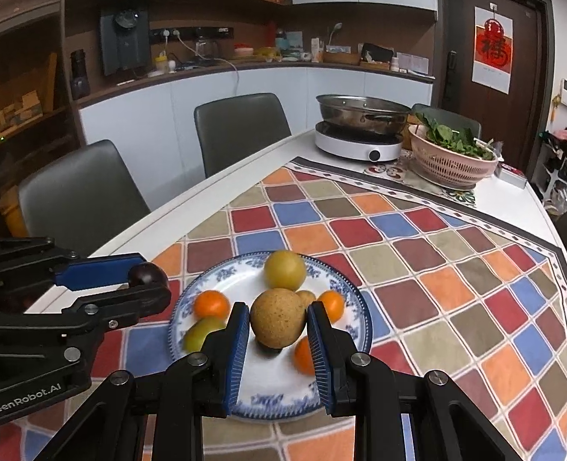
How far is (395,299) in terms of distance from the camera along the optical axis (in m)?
0.293

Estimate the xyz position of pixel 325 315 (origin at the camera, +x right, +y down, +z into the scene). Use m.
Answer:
(0.018, 0.036, 0.108)

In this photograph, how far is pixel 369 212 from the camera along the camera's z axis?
45.1 cm

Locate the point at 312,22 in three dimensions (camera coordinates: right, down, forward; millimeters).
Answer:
(237, -1640, 1595)

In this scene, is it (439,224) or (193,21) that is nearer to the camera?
(439,224)

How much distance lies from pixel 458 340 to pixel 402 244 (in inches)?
6.87

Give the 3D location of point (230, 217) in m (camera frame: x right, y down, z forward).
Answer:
(-0.089, -0.022, 0.439)

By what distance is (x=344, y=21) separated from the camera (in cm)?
148.6

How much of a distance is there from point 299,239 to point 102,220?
60.9cm

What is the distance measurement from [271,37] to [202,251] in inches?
82.79

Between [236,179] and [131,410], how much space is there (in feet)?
1.750

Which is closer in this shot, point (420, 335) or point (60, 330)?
point (60, 330)

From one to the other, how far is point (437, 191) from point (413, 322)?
0.385m

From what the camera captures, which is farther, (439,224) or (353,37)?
(353,37)

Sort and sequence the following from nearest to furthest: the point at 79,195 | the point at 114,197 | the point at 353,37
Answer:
the point at 79,195, the point at 114,197, the point at 353,37

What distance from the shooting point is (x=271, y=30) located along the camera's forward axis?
169.3 cm

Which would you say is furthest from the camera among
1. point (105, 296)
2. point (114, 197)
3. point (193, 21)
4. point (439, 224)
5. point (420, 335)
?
point (193, 21)

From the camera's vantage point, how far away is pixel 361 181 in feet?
1.795

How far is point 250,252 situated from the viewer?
1.210 ft

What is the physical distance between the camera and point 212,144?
74.7cm

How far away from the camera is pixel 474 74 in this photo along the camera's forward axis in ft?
4.389

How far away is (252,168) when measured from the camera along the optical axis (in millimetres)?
605

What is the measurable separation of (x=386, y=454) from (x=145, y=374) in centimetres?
25.8
